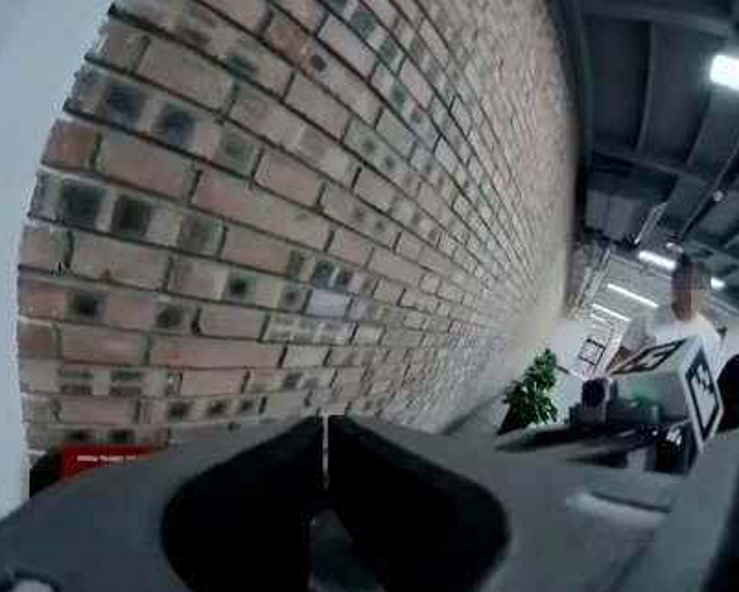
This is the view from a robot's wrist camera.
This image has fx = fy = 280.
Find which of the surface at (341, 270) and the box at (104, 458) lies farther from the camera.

surface at (341, 270)

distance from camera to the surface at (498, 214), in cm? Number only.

103.3

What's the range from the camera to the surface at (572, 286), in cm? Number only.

548.7

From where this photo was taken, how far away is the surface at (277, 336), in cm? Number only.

48.1

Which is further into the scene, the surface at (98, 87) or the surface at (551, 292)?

surface at (551, 292)

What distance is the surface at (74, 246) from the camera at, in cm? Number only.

20.6

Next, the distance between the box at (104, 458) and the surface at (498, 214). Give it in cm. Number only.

129.9

